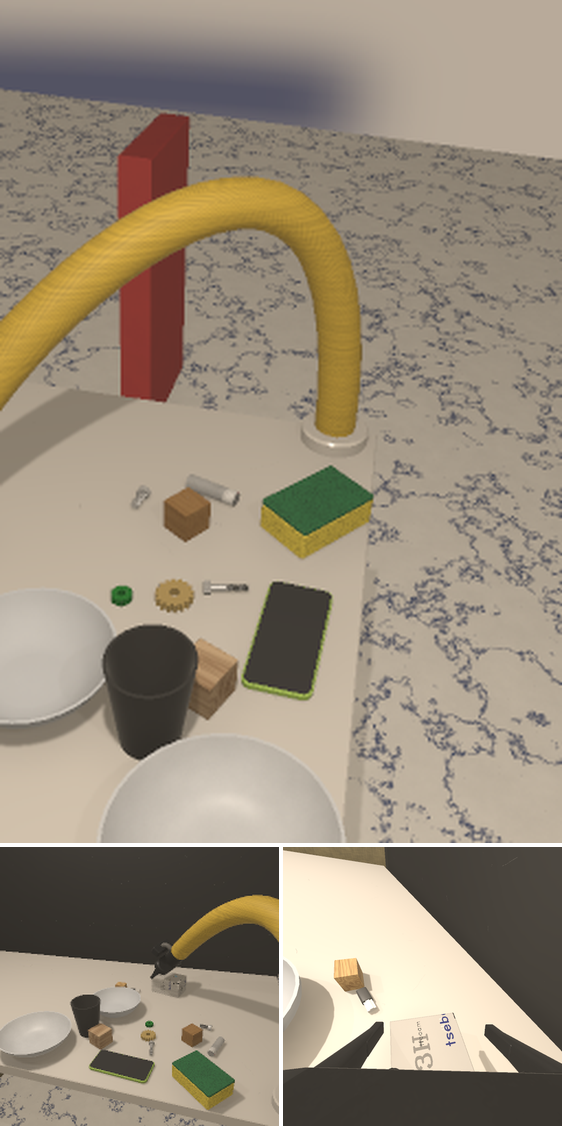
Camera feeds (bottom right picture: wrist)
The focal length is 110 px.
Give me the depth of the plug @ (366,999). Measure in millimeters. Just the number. 144
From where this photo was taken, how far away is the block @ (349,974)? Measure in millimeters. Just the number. 137
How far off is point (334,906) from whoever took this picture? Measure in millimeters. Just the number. 283
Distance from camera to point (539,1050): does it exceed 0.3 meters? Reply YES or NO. NO
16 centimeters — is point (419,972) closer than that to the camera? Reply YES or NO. NO
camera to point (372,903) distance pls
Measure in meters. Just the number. 0.335
